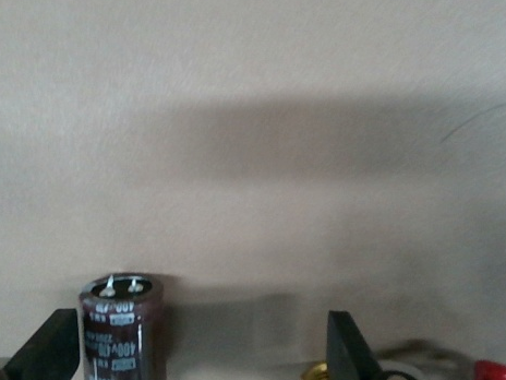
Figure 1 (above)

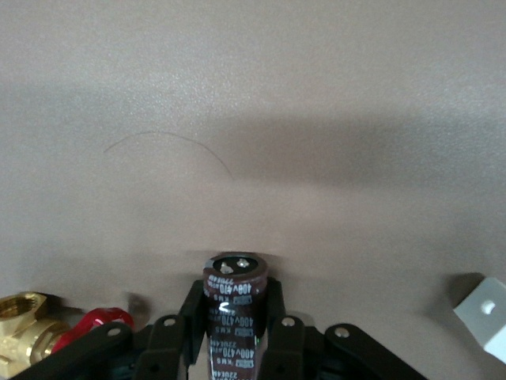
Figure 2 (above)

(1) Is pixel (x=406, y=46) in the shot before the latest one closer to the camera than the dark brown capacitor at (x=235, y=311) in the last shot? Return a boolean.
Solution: false
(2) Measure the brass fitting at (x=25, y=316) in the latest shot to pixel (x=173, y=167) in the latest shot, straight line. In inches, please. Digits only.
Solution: 4.2
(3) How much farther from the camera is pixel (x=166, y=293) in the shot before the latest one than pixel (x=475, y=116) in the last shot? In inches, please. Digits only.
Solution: 1.4
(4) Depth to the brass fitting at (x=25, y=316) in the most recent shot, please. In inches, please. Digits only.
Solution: 6.0
